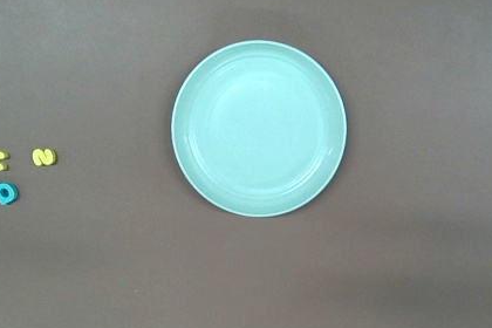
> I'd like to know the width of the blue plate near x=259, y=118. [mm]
roughly 198mm
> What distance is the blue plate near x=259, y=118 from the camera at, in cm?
roughly 53.3cm
